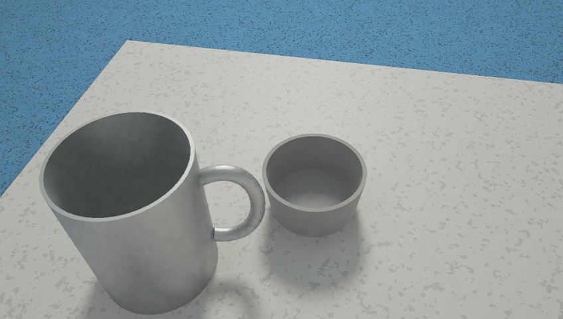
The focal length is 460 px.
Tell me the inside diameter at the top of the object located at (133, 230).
80mm
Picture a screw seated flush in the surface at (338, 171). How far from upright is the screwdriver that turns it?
81 deg
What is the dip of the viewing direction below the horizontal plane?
47 deg
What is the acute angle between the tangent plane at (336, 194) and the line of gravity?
90 deg
